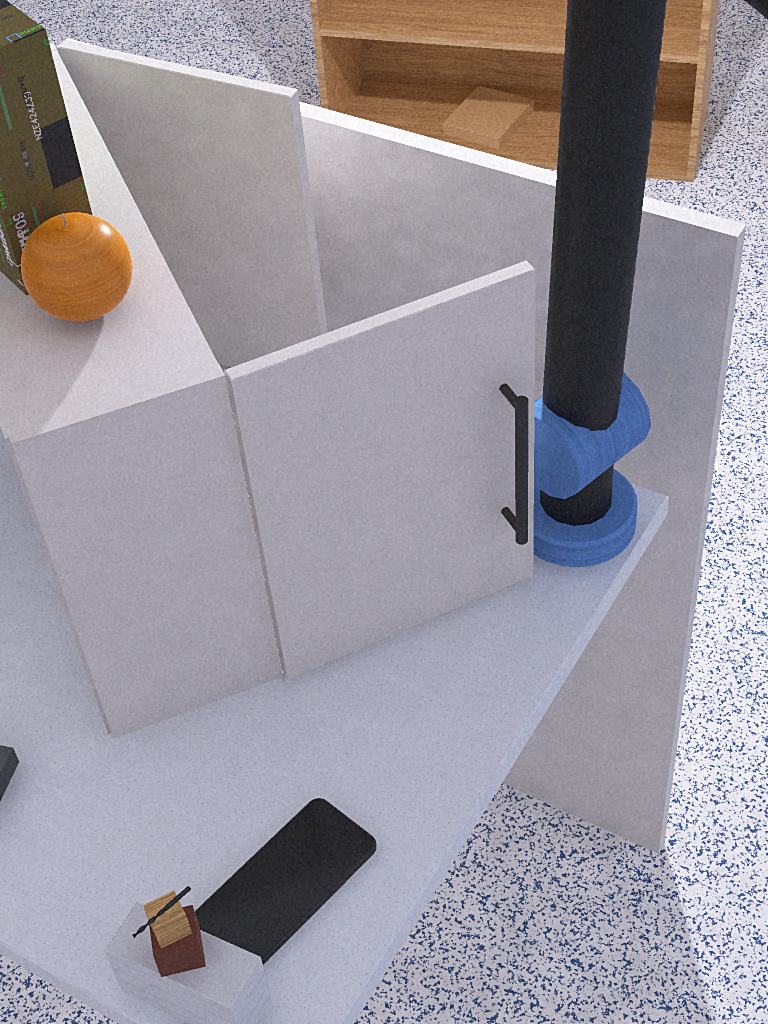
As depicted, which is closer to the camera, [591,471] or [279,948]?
[279,948]

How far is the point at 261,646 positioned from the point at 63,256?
0.398 meters

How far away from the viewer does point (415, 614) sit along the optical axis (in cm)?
138.0

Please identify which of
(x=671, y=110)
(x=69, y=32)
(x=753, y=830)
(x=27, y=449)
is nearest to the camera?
(x=27, y=449)

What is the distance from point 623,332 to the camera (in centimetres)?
125.8

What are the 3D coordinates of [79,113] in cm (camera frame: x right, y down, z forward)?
(-27.0, -35.4, 135.0)

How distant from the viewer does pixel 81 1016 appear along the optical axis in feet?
6.572

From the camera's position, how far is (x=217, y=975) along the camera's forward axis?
1100mm

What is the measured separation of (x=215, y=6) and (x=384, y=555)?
2.829 m

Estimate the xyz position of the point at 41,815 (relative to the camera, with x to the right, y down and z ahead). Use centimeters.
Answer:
(-28.9, 25.6, 128.3)

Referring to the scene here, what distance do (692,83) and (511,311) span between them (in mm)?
2333

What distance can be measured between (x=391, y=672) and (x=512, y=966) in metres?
0.811

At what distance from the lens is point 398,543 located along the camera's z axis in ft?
4.273

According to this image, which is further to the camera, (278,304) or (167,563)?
(278,304)

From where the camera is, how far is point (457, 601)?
54.96 inches

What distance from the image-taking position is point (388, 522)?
1278mm

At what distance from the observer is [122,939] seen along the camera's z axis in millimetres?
1124
